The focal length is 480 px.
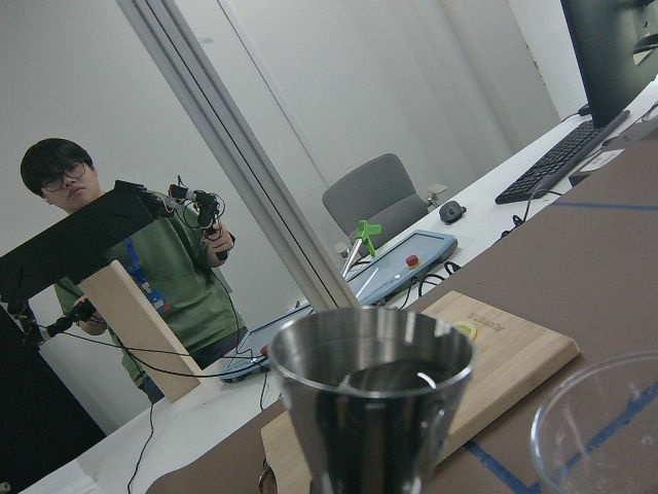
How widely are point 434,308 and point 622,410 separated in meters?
0.48

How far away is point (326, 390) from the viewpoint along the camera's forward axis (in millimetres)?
186

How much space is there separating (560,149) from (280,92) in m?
1.62

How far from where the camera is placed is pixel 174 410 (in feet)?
4.01

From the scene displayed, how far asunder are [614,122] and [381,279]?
0.73 m

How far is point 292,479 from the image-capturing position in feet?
1.65

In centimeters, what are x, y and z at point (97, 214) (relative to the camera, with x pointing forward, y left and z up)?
(117.1, 56.9, 8.6)

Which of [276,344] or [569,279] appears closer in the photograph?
[276,344]

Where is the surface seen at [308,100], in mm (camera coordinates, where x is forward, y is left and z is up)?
(2558, 110, 799)

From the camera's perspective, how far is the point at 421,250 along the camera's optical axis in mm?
1154

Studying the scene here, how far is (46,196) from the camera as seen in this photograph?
1466 mm

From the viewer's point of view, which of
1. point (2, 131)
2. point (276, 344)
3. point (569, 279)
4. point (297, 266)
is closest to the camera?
point (276, 344)

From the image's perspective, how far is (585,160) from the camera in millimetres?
1172

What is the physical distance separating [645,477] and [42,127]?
2631 mm

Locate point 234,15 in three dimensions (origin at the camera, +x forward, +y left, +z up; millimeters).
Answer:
(2419, 479, 1183)

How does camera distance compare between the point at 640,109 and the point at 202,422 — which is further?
the point at 640,109

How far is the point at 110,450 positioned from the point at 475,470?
43.63 inches

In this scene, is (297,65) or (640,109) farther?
(297,65)

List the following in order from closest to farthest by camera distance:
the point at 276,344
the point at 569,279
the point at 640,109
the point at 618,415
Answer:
the point at 618,415
the point at 276,344
the point at 569,279
the point at 640,109

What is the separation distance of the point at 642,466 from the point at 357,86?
260.1 cm

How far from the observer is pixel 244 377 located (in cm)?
113.0

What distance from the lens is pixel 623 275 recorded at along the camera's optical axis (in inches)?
20.79

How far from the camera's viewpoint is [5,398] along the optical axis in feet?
7.20
